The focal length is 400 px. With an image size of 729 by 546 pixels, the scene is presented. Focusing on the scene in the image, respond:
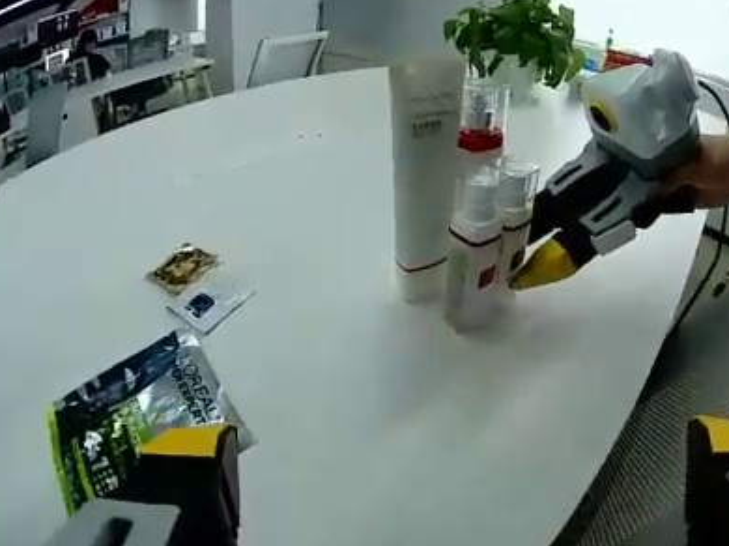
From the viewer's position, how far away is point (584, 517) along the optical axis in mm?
175

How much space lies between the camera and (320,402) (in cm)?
25.1

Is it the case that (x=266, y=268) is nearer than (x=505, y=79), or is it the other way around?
(x=266, y=268)

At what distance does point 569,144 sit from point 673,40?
1851mm

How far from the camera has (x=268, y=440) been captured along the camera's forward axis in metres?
0.230

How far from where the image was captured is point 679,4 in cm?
127.5

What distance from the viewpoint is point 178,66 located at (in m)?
2.152

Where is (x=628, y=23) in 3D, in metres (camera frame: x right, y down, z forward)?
(1.444, -1.471, 1.569)

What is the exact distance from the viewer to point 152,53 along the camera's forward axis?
3.062m

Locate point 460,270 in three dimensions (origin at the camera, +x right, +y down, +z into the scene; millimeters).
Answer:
(64, -2, 258)

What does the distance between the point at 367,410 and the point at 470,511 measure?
0.091 m

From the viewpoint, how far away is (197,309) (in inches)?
12.82

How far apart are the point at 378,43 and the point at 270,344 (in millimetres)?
3319

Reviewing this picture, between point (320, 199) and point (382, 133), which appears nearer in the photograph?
point (320, 199)

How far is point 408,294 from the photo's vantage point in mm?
320

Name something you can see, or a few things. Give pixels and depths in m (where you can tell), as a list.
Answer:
- dark green packet [129, 414]
- potted plant [516, 28]: 0.796 m

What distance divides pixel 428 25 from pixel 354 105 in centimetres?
231.3

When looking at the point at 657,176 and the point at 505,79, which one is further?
the point at 505,79
